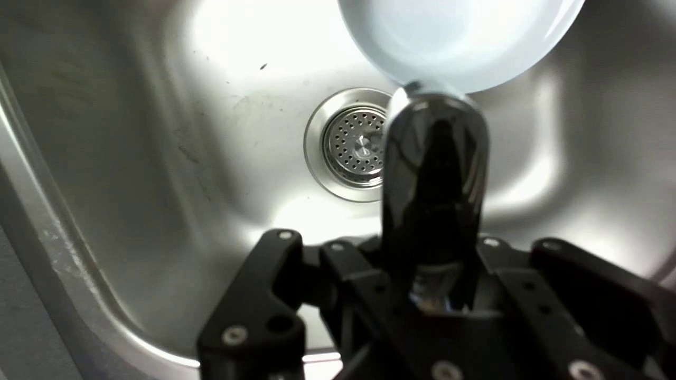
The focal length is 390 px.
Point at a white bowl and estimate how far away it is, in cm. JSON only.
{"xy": [465, 47], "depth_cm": 33.8}
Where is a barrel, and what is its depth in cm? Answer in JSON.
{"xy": [435, 148], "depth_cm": 11.5}
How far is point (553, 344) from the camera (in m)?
0.076
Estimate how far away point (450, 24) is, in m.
0.335
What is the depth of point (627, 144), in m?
0.291
